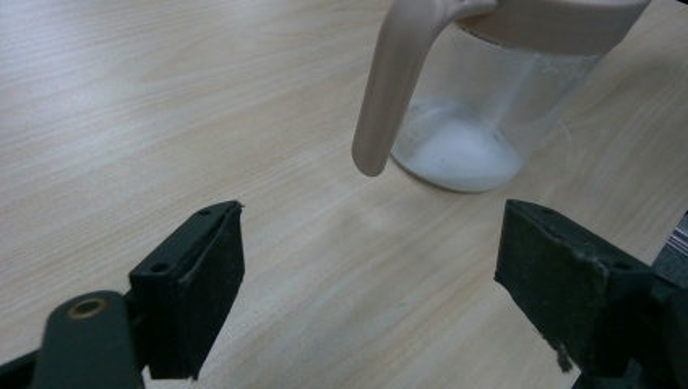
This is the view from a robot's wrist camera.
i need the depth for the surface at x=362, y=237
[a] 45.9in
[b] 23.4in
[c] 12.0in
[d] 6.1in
d
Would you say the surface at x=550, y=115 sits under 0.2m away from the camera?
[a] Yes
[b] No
a
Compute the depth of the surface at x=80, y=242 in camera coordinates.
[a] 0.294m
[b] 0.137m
b
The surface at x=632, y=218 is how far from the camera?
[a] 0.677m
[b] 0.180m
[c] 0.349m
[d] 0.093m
b
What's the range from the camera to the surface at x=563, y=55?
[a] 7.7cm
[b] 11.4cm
b
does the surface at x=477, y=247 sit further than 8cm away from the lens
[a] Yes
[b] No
a
